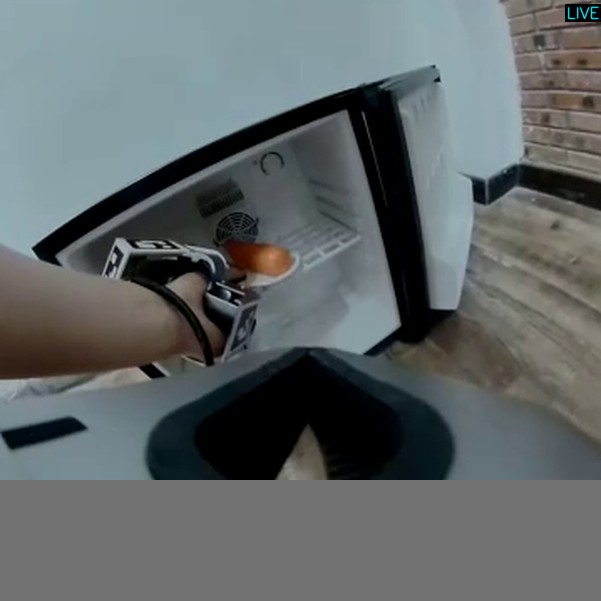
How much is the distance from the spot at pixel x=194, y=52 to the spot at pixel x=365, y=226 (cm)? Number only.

53.6

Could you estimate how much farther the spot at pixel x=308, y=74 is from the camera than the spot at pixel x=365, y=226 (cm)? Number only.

17.6

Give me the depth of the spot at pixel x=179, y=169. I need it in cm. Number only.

23.4

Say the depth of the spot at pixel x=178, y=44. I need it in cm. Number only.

44.6

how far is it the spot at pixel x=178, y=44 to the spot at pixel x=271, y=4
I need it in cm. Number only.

24.3

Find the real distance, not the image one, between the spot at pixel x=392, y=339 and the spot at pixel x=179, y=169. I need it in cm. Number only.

48.7

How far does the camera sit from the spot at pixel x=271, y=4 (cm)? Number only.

45.9

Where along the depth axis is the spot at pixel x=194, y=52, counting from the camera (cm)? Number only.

46.4

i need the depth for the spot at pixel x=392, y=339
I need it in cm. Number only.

48.7

